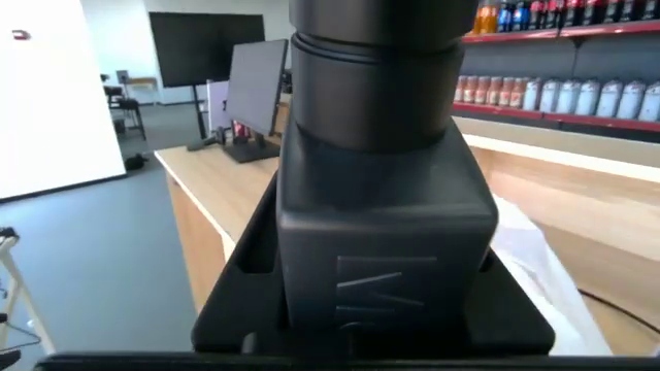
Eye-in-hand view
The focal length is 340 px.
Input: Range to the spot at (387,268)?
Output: The distance between the lens and the spot at (387,268) is 61 mm.
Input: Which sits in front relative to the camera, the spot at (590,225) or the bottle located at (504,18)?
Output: The nearer to the camera, of the spot at (590,225) and the bottle located at (504,18), is the spot at (590,225).
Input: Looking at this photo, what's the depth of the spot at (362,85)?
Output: From the viewpoint of this photo, the spot at (362,85) is 60 mm away.
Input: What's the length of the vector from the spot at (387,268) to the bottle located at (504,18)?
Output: Straight-line distance, the spot at (387,268) to the bottle located at (504,18): 2342 mm.
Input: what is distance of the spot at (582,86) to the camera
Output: The distance between the lens and the spot at (582,86) is 1651 mm.
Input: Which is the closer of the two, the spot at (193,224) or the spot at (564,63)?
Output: When the spot at (193,224) and the spot at (564,63) are compared by distance to the camera, the closer is the spot at (193,224).
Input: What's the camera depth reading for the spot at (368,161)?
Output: From where the picture was taken, the spot at (368,161) is about 66 mm away.
